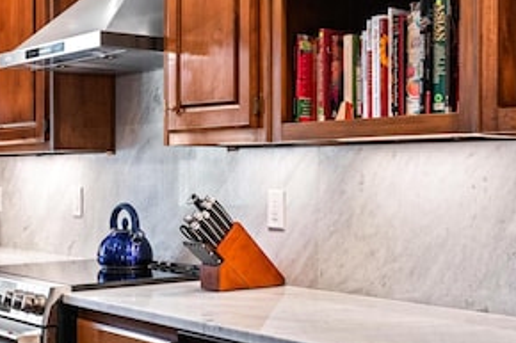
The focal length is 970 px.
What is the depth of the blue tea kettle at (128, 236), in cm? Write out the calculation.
Edge pixels: (126, 202), (126, 269)
True size ≈ 22.6 cm
Apparent size = 269 - 202 = 67 px
Depth = focal length * true size / apparent size = 970 * 22.6 / 67 = 327.2 cm
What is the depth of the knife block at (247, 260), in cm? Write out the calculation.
Edge pixels: (199, 278), (285, 278)
True size ≈ 25.2 cm
Apparent size = 285 - 199 = 86 px
Depth = focal length * true size / apparent size = 970 * 25.2 / 86 = 284.2 cm
